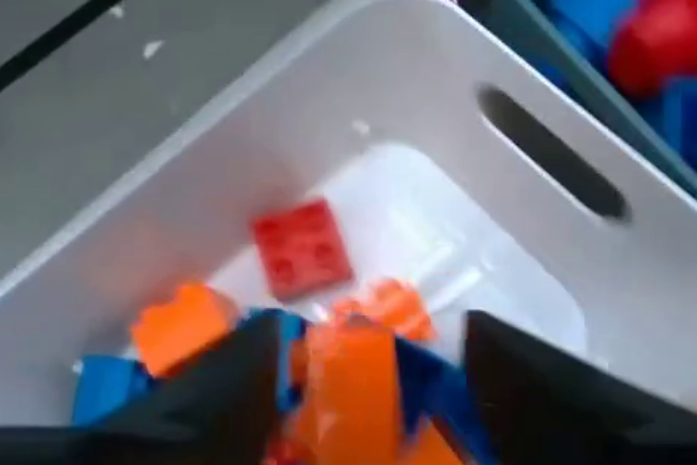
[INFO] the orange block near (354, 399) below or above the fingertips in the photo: below
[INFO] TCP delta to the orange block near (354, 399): 0.3 cm left, then 2.7 cm down, then 1.3 cm forward
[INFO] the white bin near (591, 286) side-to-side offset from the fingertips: 8.4 cm right
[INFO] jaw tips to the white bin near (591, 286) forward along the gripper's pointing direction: 6.0 cm
